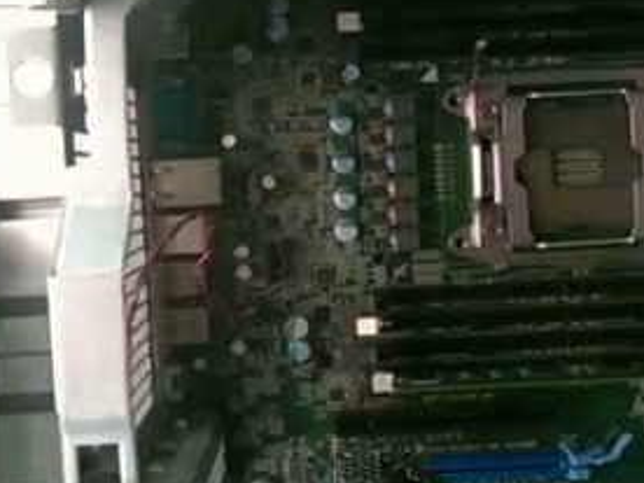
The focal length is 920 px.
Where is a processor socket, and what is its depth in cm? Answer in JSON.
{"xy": [575, 150], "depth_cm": 35.9}
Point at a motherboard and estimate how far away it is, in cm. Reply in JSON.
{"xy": [540, 225], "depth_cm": 35.9}
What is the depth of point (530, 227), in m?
0.359
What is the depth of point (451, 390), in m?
0.358
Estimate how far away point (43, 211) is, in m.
0.375
